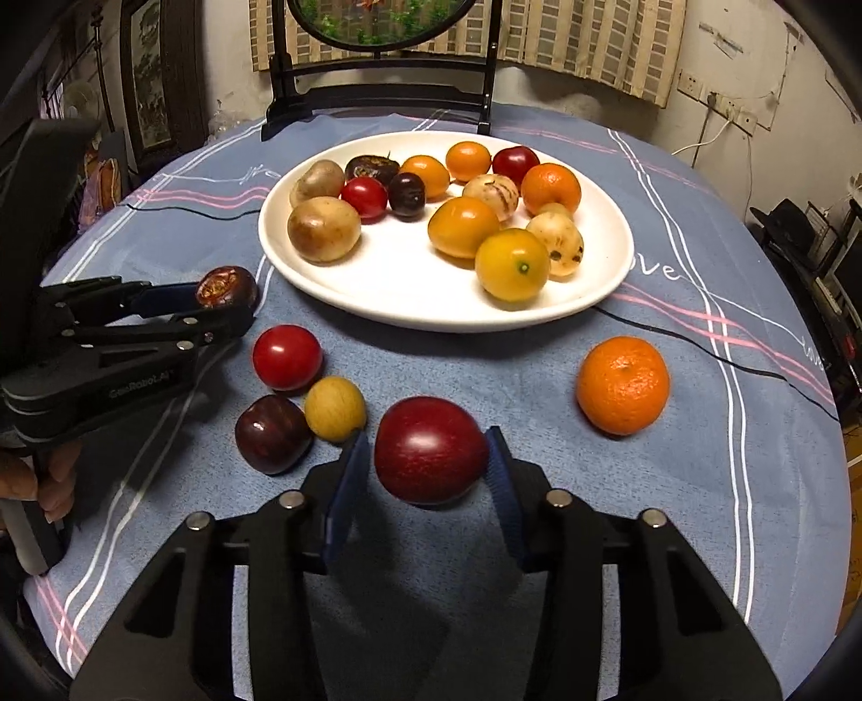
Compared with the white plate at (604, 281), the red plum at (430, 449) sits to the left in the photo.
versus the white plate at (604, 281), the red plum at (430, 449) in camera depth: closer
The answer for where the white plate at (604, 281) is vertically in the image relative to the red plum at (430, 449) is up.
